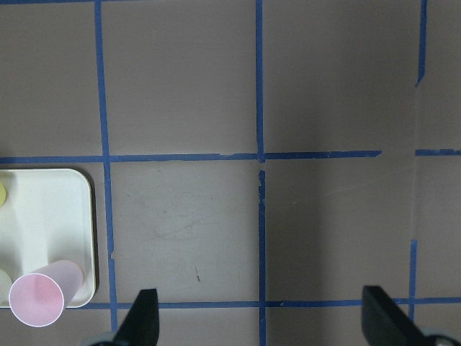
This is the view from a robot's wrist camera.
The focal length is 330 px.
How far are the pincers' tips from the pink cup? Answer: approx. 43.7 centimetres
